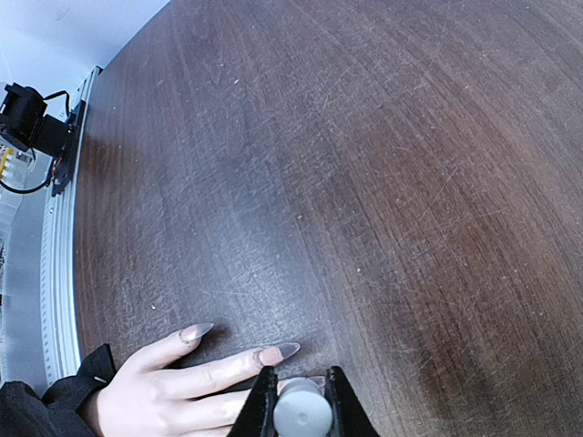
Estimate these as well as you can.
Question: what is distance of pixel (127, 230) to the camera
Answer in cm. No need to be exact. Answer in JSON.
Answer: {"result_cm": 26}

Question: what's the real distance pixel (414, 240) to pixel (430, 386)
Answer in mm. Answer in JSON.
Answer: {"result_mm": 71}

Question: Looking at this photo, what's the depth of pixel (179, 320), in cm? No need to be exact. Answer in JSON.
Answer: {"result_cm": 20}

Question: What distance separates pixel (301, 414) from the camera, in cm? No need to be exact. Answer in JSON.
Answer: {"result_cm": 6}

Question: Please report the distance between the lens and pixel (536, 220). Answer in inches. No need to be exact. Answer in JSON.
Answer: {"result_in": 5}

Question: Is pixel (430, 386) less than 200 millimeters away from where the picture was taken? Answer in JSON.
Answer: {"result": true}

